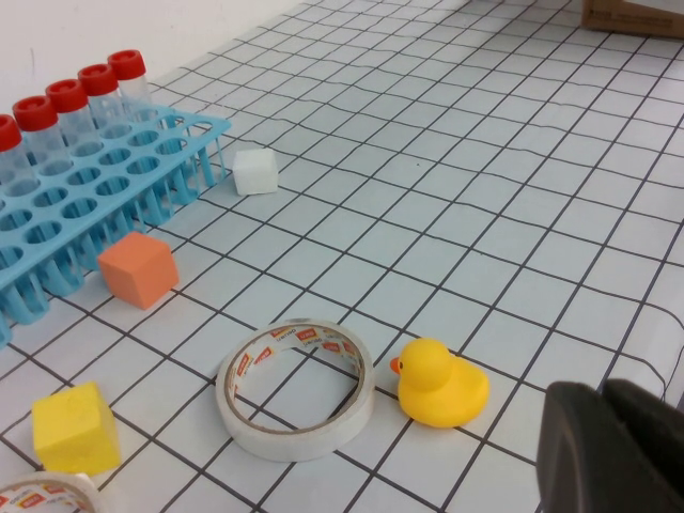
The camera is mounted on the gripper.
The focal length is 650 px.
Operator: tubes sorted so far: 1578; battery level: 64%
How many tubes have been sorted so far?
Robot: So far, 1578 tubes have been sorted.
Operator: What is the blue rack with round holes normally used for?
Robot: Holding test tubes
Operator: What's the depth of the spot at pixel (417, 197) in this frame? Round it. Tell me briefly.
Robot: 55 cm from the camera.
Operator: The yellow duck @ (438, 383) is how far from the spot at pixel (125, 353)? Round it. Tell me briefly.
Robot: My estimate is 21 cm.
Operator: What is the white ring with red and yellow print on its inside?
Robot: A roll of tape
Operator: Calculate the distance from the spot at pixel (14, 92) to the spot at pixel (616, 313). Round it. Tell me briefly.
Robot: Approximately 61 cm.
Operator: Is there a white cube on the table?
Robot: Yes, there is.
